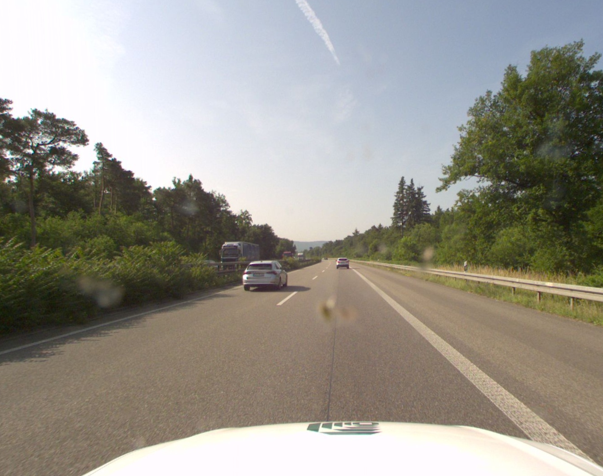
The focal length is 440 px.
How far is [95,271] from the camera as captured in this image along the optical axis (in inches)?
520

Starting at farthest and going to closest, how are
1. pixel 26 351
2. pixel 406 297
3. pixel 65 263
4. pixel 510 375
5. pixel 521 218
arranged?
pixel 521 218
pixel 406 297
pixel 65 263
pixel 26 351
pixel 510 375

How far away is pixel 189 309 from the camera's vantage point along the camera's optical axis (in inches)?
548

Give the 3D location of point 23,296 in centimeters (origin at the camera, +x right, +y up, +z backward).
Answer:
(-577, -123, -968)

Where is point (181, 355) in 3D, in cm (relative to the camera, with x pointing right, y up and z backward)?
(-191, -188, -719)

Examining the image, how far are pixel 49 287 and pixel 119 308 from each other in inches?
147

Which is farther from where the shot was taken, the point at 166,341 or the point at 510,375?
the point at 166,341

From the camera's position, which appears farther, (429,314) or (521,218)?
(521,218)

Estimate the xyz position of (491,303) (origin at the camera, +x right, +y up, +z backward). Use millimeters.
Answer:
(6392, -2165, -14111)

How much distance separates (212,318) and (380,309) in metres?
4.81

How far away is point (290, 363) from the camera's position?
640 cm

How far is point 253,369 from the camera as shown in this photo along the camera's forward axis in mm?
6144

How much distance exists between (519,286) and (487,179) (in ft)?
55.8

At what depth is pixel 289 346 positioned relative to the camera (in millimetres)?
7758

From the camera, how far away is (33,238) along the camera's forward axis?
51621 millimetres

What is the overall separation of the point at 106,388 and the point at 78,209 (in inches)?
3227

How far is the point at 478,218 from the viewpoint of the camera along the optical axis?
3280 centimetres

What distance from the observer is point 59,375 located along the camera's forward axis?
6.16 m

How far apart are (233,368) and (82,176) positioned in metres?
86.4

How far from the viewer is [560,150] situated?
98.9 feet

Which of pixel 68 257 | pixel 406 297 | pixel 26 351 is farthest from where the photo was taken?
pixel 406 297

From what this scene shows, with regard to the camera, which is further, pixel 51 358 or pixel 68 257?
pixel 68 257

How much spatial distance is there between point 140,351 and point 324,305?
766 cm
